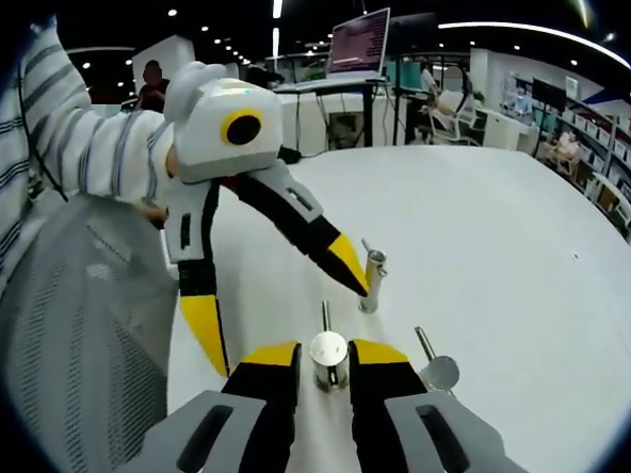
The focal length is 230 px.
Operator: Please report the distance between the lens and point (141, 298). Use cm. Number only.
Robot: 19.0
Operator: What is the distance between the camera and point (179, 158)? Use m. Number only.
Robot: 0.117
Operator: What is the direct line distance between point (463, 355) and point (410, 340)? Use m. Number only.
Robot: 0.050
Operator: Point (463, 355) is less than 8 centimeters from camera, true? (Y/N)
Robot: N
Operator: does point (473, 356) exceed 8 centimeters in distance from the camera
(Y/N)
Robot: Y
